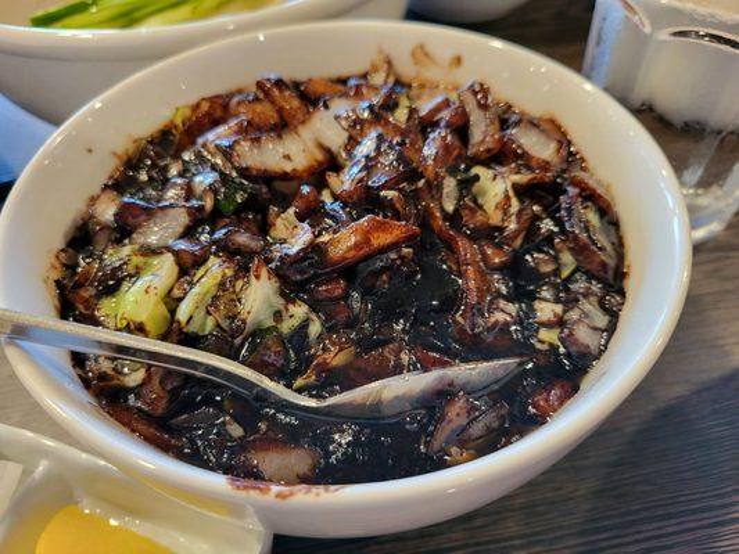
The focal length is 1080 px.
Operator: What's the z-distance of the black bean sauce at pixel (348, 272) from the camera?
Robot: 292 millimetres
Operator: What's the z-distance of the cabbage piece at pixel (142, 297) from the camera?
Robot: 283 millimetres
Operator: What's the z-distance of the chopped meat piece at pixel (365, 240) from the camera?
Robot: 286 millimetres
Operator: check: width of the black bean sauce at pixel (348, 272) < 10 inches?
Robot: Yep
